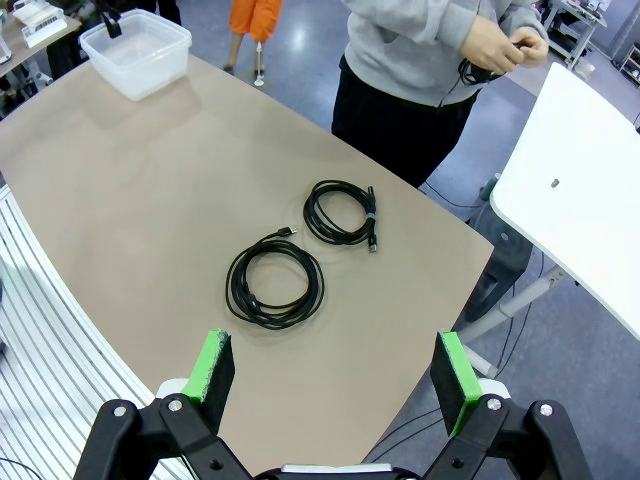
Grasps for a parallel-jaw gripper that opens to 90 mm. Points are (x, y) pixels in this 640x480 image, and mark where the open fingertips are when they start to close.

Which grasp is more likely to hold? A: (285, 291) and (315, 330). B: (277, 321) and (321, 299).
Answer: A

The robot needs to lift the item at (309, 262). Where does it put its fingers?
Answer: [[223, 296], [255, 274]]

